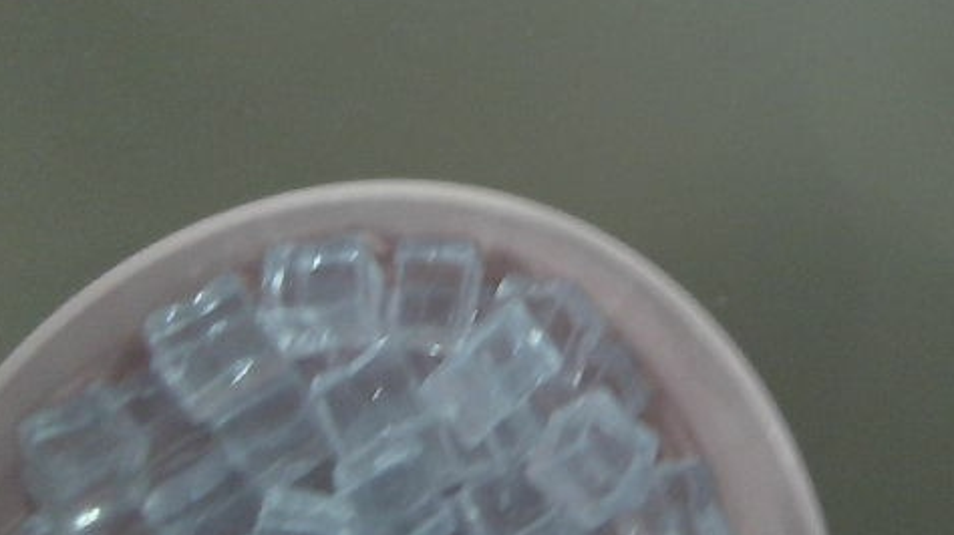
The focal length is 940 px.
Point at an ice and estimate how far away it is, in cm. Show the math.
Pixel: (592, 455)
Edge pixels: (550, 418), (639, 500)
Span in the image = sqrt((639 - 550)^2 + (500 - 418)^2) = 121 px
Physical span ≈ 2.9 cm
Depth = focal length * physical span / span in the image = 940 * 2.9 / 121 = 22.5 cm
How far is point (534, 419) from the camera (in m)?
0.234
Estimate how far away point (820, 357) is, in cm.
30.4
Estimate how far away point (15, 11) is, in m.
0.305
